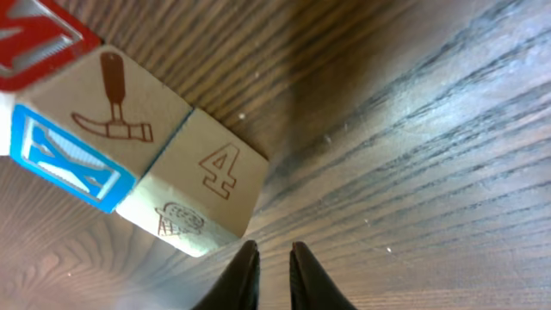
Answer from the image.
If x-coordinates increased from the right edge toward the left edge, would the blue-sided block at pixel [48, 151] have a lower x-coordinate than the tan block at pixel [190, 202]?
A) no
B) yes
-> A
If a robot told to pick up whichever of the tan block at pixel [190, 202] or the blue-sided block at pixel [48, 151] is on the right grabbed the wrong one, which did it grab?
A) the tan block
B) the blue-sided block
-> B
